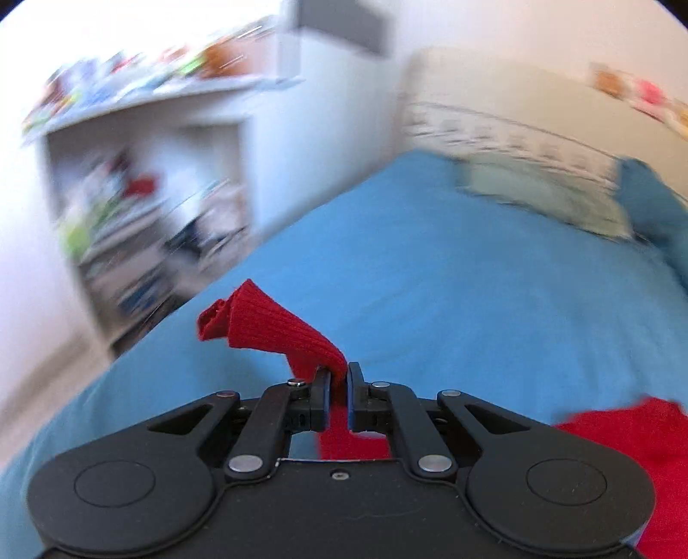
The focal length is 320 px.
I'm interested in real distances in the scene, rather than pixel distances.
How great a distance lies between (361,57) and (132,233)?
1.125 meters

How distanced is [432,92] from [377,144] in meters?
0.381

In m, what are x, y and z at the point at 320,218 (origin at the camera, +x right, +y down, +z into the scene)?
(-0.045, -0.165, 0.645)

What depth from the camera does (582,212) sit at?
83.2 cm

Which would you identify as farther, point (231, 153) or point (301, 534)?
point (231, 153)

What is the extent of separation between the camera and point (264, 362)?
33.5 cm

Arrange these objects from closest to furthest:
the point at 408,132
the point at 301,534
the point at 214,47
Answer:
the point at 301,534 < the point at 214,47 < the point at 408,132

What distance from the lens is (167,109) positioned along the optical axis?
2.110ft

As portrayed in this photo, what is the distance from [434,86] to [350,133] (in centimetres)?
50.6

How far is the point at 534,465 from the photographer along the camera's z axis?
0.175 feet

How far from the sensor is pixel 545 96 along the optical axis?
0.967m

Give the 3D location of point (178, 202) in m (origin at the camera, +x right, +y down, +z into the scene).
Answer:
(-0.489, -0.285, 0.836)

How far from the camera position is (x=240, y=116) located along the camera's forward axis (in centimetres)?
60.8

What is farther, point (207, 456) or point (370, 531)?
point (207, 456)

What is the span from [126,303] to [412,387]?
2.765 feet

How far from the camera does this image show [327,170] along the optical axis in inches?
41.64

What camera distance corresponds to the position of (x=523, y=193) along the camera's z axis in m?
0.906

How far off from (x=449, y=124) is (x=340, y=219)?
3.184ft

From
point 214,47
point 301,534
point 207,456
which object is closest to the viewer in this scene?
point 301,534

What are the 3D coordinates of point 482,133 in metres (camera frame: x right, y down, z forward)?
(0.618, -0.720, 1.169)

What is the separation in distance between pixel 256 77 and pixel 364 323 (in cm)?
62.1

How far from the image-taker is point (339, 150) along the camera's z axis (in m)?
1.094

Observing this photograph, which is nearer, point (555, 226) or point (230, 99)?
point (230, 99)
